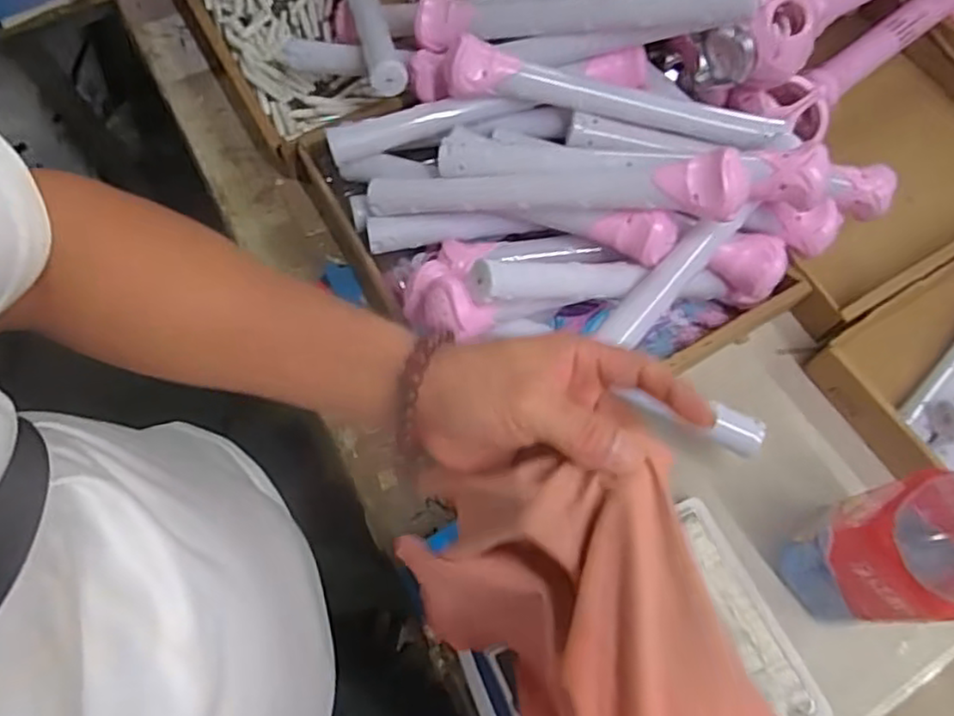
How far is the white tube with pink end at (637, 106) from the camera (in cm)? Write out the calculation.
Opposite edges: (449, 60), (766, 147)
Actual span ≈ 28.6 cm
Span in pixels = √((766 - 449)² + (147 - 60)²) = 329 px
Focal length ≈ 680 px
Distance from the camera = focal length × actual span / span in pixels = 680 × 28.6 / 329 = 59.1 cm
